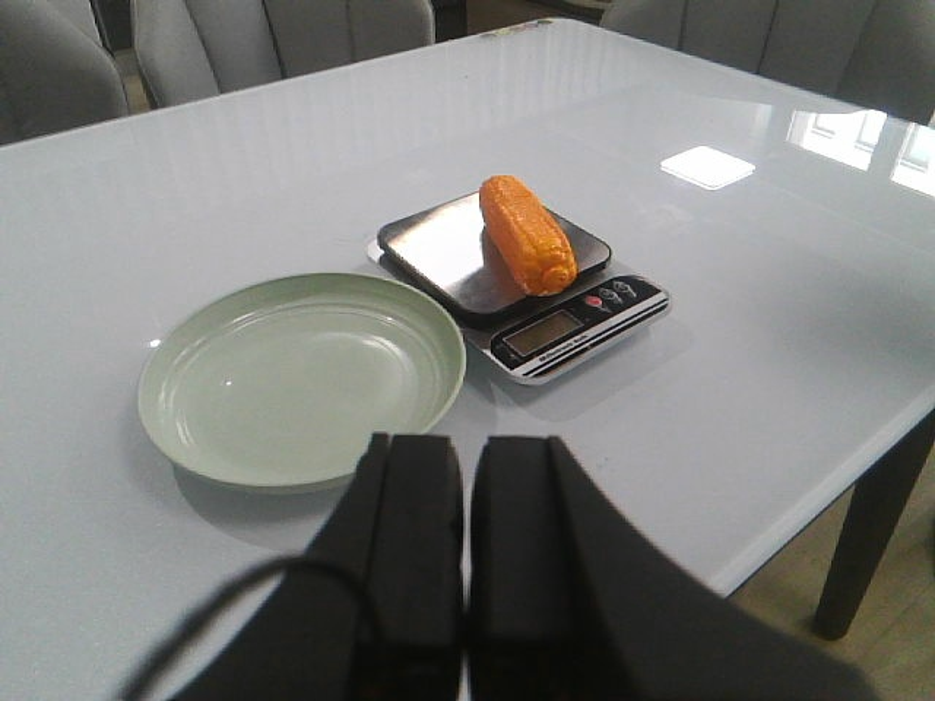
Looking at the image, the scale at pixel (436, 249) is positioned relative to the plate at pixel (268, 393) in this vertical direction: up.
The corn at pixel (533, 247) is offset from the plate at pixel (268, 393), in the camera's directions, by 16.9 centimetres to the right, 9.4 centimetres up and 1.2 centimetres forward.
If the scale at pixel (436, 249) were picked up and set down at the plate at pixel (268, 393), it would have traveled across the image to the left.
